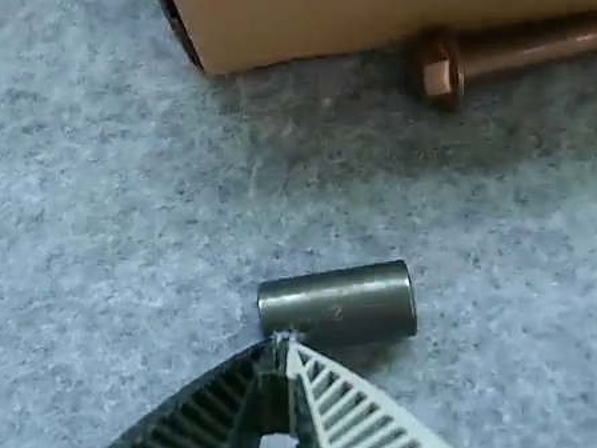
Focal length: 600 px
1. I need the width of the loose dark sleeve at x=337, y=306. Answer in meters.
0.016 meters
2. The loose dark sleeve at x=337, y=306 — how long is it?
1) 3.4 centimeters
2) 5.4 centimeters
1
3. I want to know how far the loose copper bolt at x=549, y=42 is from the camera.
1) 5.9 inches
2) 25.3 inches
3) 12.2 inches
1
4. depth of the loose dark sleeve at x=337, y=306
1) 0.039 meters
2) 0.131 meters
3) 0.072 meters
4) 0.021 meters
2
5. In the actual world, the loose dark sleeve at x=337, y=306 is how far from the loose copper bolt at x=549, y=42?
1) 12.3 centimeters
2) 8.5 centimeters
2
